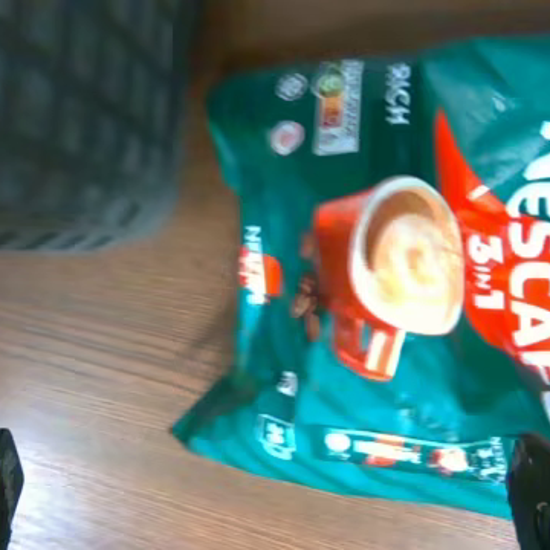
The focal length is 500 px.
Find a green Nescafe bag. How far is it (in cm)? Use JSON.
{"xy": [482, 182], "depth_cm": 19.9}
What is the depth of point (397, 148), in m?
0.185
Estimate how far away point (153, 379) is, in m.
0.317
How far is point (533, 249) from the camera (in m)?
0.203
